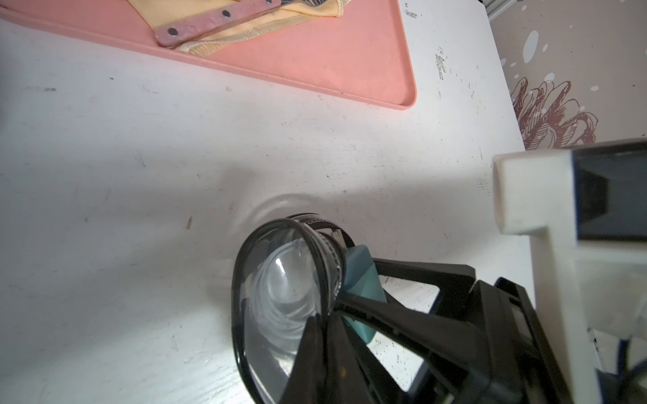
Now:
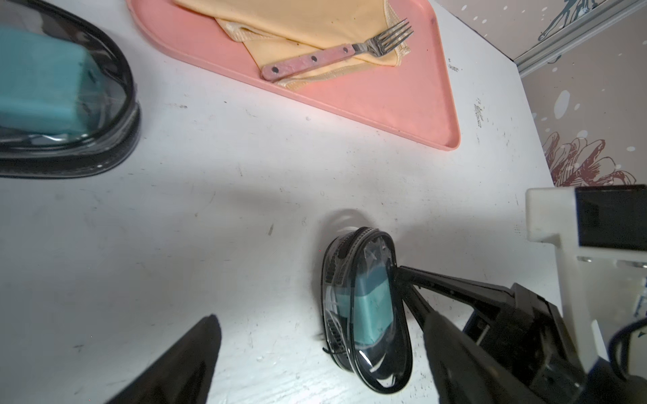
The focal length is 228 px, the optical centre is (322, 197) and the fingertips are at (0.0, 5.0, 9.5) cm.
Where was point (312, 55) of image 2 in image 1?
[224, 9]
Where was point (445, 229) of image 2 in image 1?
[402, 194]
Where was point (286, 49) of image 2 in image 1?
[190, 4]
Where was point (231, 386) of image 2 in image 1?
[155, 393]
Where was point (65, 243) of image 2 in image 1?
out of view
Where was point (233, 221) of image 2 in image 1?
[138, 219]
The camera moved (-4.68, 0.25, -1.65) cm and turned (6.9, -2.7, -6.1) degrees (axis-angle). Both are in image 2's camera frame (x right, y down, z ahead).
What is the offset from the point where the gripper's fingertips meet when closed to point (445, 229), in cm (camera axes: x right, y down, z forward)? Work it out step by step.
In image 1: (402, 194)
Lens distortion: small
With the camera's turn undone = (402, 194) rotated by (-6.9, 2.7, 6.1) degrees = (413, 231)
Parallax in x = 413 - 445 = -32 px
Pixels from centre = 413 - 322 = 91 px
Depth = (focal length · move right - pixels from centre · move ahead) / parallax = (228 · (-4.68) - 91 · (-1.65)) / (-32) = (-1067.04 - (-150.15)) / (-32) = -916.89 / (-32) = 28.7 cm
Right of the camera ≈ 15.6 cm
Down from the camera ≈ 3.8 cm
Offset = (right, down, depth) - fingertips = (15.6, 3.8, 28.7) - (0.0, 5.0, 9.5) = (15.6, -1.2, 19.2) cm
Is that point where the fingertips would close? no
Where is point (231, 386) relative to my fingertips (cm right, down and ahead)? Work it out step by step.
In image 1: (155, 393)
Lens distortion: small
With the camera's turn undone = (155, 393) rotated by (-6.9, 2.7, 6.1) degrees = (131, 417)
Parallax in x = 131 - 231 = -100 px
Pixels from centre = 131 - 322 = -191 px
Depth = (focal length · move right - pixels from centre · move ahead) / parallax = (228 · (-4.68) - (-191) · (-1.65)) / (-100) = (-1067.04 - 315.15) / (-100) = -1382.19 / (-100) = 13.8 cm
Right of the camera ≈ -5.5 cm
Down from the camera ≈ 10.8 cm
Offset = (right, down, depth) - fingertips = (-5.5, 10.8, 13.8) - (0.0, 5.0, 9.5) = (-5.5, 5.8, 4.3) cm
Is that point where the fingertips would close? no
